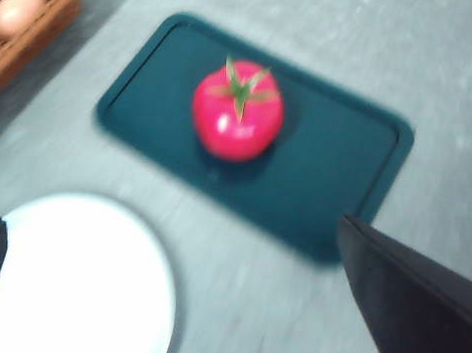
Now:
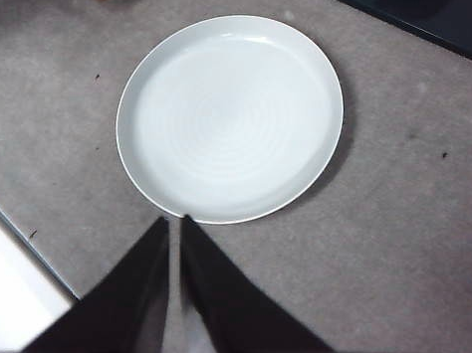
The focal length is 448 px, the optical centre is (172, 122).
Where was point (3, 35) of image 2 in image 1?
out of view
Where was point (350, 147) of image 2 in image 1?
[180, 342]
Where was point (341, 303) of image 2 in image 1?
out of view
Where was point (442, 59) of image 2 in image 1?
[257, 244]
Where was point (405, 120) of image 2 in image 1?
[228, 311]
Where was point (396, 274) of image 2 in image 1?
out of view
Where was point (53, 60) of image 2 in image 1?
out of view
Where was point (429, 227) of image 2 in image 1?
out of view
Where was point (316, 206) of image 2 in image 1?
out of view
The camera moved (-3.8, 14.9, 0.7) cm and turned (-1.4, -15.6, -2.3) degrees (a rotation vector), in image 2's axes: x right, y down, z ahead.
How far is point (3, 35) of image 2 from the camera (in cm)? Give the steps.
Same point in image 1: out of view, so can't triangulate
Depth ~ 50.1 cm
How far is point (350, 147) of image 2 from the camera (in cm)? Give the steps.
Same point in image 1: (180, 342)
Lens distortion: small
With the camera's turn undone = (180, 342) rotated by (1.4, 15.6, 2.3) degrees = (296, 340)
Disparity in y = 340 - 147 = 193 px
Pixels from centre = 340 - 122 = 218 px
Depth = (focal length * move down - pixels from centre * move ahead) / disparity = (448 * 14.9 - 218 * 0.7) / 193 = (6675.2 - 152.6) / 193 = 6522.6 / 193 = 33.8 cm
